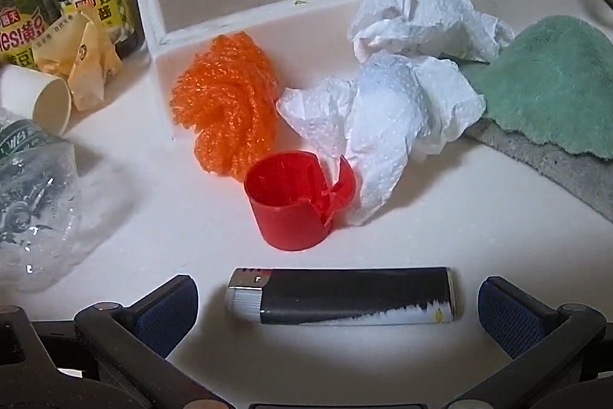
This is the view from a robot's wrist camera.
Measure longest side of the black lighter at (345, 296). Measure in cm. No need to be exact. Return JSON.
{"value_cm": 8}
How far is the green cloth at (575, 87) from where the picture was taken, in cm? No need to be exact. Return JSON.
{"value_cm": 18}
